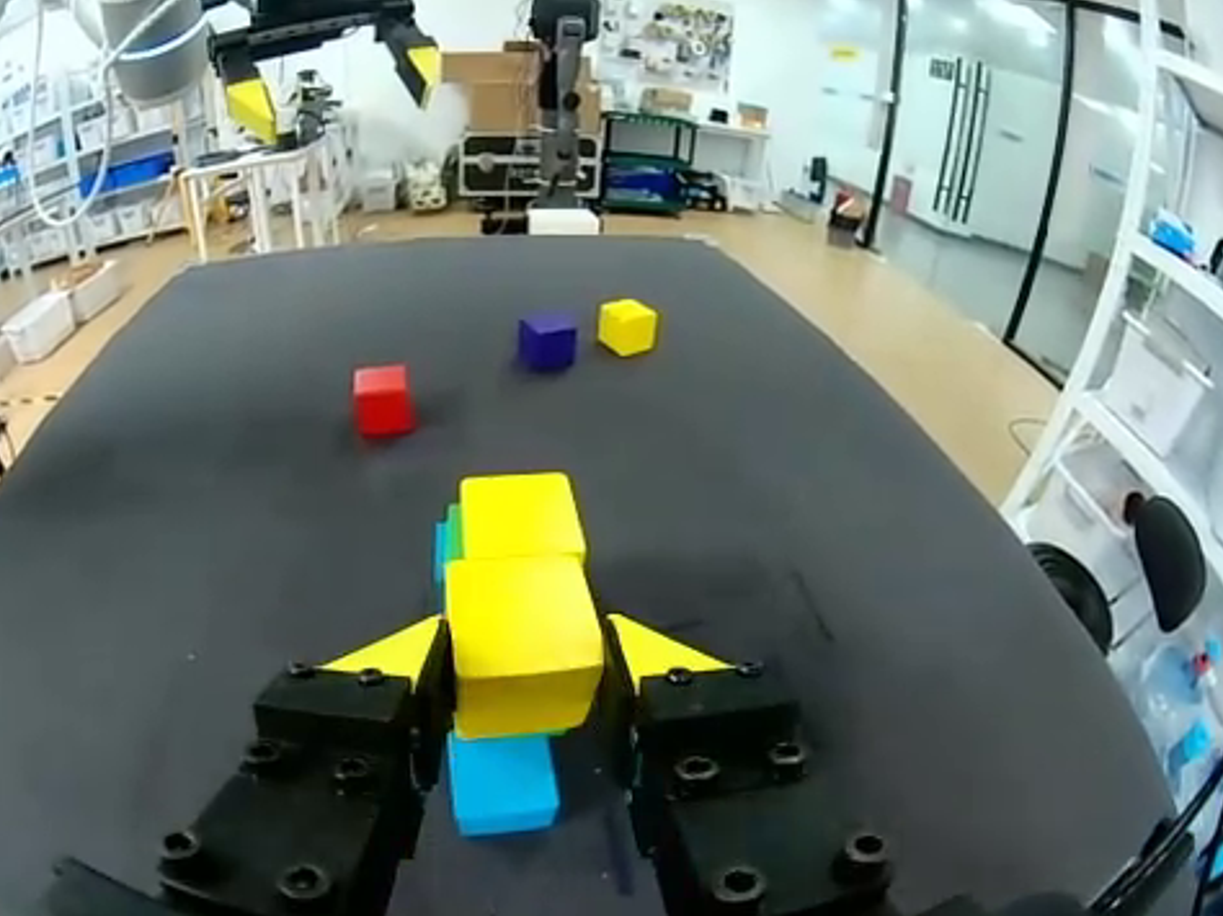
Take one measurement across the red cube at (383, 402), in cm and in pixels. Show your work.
Real size: about 3.9 cm
Endpoints: (380, 366), (386, 433)
Apparent size = sqrt((386 - 380)^2 + (433 - 366)^2) = 67 px
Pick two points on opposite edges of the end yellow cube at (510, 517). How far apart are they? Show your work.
Real size: about 3.0 cm
Endpoints: (463, 517), (579, 517)
Apparent size = 579 - 463 = 116 px
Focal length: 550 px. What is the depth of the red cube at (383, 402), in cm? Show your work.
Depth = focal length * real size / apparent size = 550 * 3.9 / 67 = 32.0 cm
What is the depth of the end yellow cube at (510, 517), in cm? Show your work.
Depth = focal length * real size / apparent size = 550 * 3.0 / 116 = 14.2 cm
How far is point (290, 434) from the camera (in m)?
0.305
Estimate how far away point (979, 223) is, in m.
2.656
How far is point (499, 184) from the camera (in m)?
3.430
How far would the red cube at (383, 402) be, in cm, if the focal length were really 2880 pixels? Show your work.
Depth = focal length * real size / apparent size = 2880 * 3.9 / 67 = 167.6 cm
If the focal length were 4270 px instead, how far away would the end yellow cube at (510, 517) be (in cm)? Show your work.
Depth = focal length * real size / apparent size = 4270 * 3.0 / 116 = 110.4 cm
